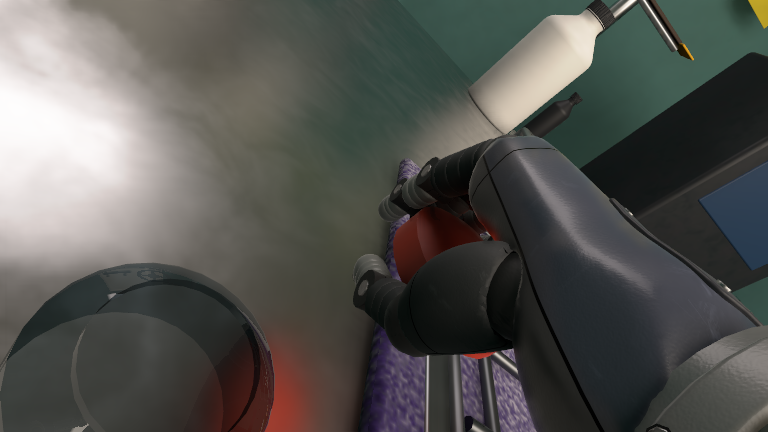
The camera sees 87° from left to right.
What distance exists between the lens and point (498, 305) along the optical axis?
0.095m

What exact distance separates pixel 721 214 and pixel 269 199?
4.719 ft

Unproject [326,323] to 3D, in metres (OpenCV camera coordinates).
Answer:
(-0.034, 0.063, 0.236)

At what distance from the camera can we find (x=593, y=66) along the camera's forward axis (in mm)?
2108

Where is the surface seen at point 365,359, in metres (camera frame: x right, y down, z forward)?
(-0.011, 0.086, 0.241)

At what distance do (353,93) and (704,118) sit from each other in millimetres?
1338

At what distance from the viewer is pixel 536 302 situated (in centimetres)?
8.2

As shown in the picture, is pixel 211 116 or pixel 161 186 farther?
pixel 211 116

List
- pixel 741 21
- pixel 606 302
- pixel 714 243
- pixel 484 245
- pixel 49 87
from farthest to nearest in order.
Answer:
pixel 741 21 > pixel 714 243 > pixel 49 87 > pixel 484 245 > pixel 606 302

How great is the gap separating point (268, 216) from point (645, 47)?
241.7cm

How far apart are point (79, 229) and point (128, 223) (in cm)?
2.0

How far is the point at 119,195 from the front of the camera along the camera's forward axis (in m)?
0.190

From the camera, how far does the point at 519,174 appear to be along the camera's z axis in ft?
0.370

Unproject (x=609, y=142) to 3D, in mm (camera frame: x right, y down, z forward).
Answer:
(1300, -424, 2321)

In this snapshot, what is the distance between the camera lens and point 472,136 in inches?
33.44

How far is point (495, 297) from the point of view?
0.314ft

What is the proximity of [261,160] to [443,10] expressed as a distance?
2054 millimetres

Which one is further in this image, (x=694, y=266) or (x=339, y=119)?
(x=339, y=119)

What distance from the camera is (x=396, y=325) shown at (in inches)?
5.09

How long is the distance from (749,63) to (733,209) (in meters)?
0.502

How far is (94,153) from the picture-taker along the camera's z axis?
19.4cm

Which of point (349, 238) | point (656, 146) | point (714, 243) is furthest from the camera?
point (656, 146)

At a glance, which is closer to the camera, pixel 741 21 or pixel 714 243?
pixel 714 243
